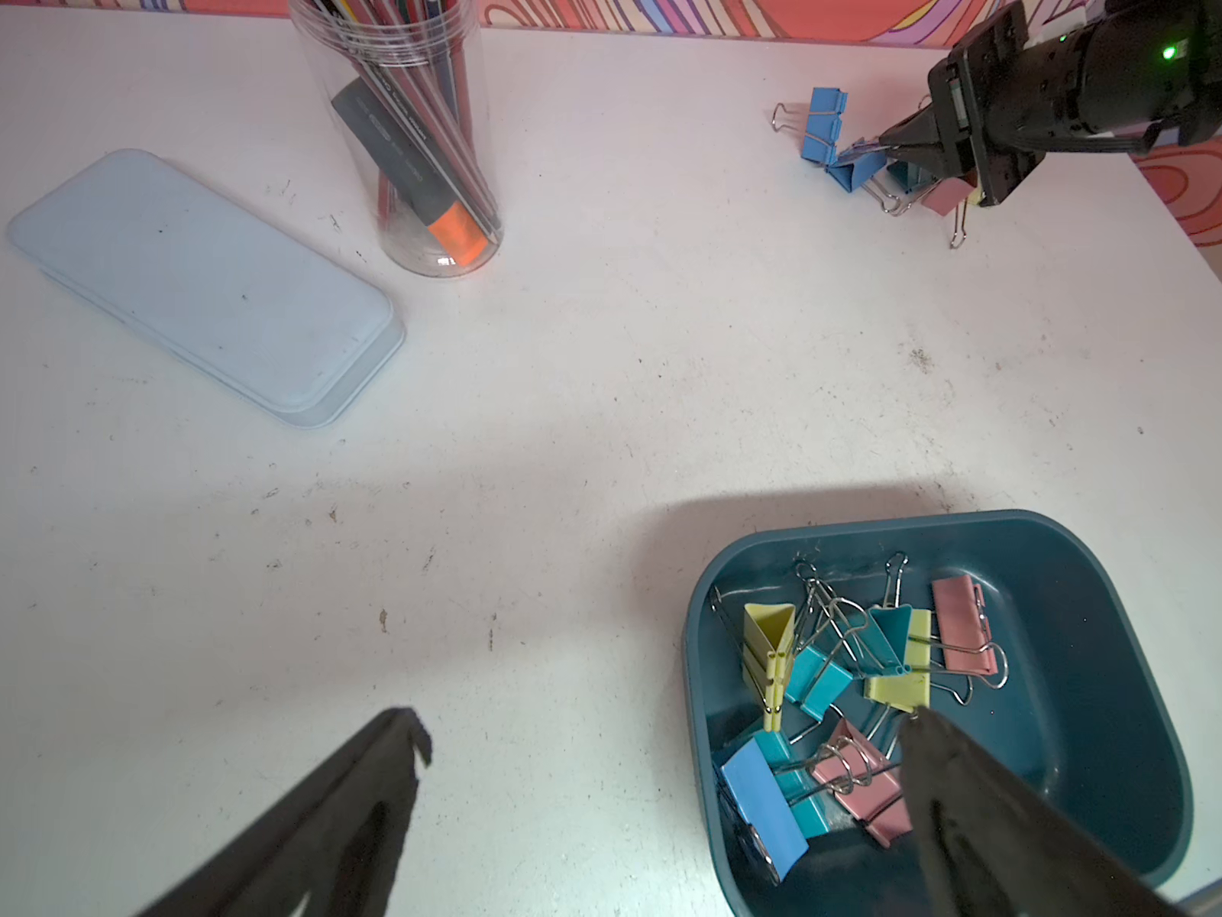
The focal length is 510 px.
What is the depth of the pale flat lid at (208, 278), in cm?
29.0
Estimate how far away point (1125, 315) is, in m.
0.47
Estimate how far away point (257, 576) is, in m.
0.27
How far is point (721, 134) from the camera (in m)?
0.47
